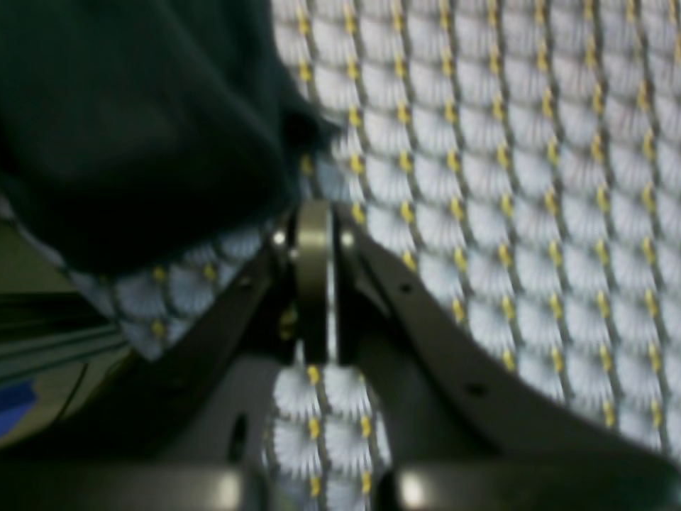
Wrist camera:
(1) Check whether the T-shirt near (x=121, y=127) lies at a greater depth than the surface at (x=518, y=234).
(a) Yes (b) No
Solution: b
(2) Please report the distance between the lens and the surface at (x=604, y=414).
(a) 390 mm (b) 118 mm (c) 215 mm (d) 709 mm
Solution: c
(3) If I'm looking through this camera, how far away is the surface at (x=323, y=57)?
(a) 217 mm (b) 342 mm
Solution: a
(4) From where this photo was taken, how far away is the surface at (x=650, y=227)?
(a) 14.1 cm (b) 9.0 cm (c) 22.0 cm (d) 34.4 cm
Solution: c
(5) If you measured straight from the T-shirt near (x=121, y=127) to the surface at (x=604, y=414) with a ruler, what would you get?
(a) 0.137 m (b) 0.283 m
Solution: b
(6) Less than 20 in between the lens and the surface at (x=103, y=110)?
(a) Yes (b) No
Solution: a
